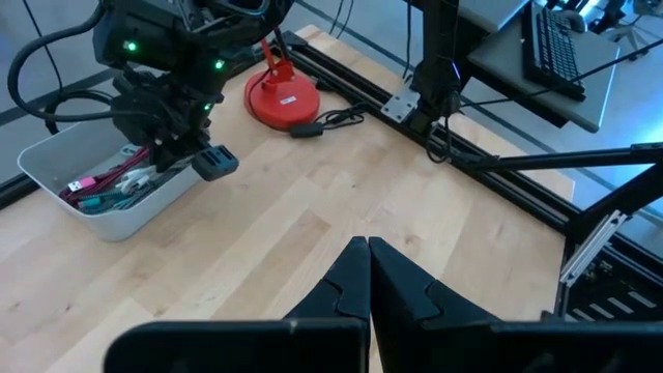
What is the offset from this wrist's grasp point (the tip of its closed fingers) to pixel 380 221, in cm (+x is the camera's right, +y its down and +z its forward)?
(6.9, 3.3, 45.7)

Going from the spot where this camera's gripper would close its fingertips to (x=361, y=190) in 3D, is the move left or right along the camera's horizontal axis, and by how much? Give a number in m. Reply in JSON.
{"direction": "right", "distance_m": 0.038}

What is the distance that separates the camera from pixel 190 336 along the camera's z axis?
0.036 m

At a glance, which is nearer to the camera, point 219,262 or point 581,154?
point 219,262

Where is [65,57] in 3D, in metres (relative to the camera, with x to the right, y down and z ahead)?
(-1.431, -0.708, 1.770)

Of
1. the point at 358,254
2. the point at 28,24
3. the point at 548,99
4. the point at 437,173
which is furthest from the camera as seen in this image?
the point at 28,24

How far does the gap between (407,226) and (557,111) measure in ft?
1.813

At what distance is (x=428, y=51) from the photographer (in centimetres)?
55.1

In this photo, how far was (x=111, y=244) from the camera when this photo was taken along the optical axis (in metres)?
0.439

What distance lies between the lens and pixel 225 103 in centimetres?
63.8

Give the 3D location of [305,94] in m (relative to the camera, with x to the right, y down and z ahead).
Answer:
(-0.058, -0.189, 0.667)

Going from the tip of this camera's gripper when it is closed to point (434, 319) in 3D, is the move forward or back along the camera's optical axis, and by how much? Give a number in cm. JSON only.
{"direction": "back", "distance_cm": 5.1}

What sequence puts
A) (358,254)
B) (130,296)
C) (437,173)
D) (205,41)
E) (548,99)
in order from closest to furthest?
(358,254)
(205,41)
(130,296)
(437,173)
(548,99)

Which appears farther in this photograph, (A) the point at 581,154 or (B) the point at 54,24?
(B) the point at 54,24

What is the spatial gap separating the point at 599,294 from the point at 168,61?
0.864m

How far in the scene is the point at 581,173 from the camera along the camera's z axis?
217.9cm

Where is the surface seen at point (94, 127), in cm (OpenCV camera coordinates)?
(-33.1, -8.6, 46.0)

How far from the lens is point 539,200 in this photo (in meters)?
0.676

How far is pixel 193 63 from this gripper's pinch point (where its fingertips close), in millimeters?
326

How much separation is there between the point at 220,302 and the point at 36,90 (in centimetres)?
181.6

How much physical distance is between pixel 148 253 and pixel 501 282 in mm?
541

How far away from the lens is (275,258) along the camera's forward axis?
0.484 meters

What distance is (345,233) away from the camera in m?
0.537

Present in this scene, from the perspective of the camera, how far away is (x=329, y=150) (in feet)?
2.073

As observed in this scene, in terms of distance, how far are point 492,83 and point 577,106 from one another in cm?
20.8

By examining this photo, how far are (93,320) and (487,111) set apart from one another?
2.319m
